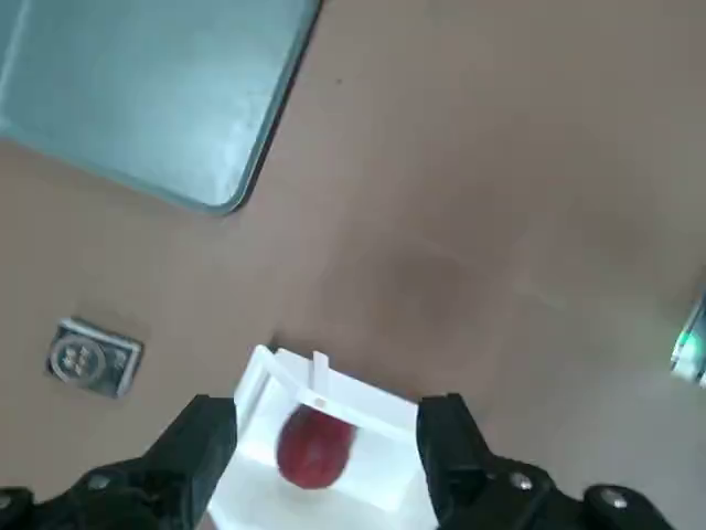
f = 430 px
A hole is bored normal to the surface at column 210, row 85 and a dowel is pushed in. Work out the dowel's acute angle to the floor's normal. 0°.
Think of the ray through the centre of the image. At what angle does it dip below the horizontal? 81°.
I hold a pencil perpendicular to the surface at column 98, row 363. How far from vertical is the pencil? 3°.
